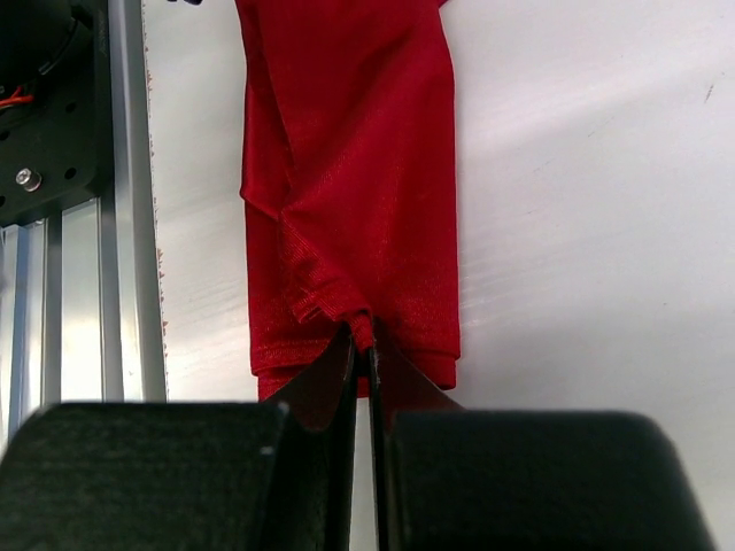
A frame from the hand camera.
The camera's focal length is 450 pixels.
What is the distance between the camera and the spot at pixel <32, 86>?

about 22.6 cm

What is the distance between the camera and the spot at pixel <199, 411>?

about 3.4 cm

What is the distance between the camera and the spot at pixel <633, 324>?

about 14.0 cm

What is the distance between the camera and the spot at pixel <350, 271>?

about 14.7 cm

What is the distance between the camera and the spot at pixel <192, 239>?

about 19.2 cm

What is the distance between the camera and the spot at pixel <121, 209>?

about 20.7 cm

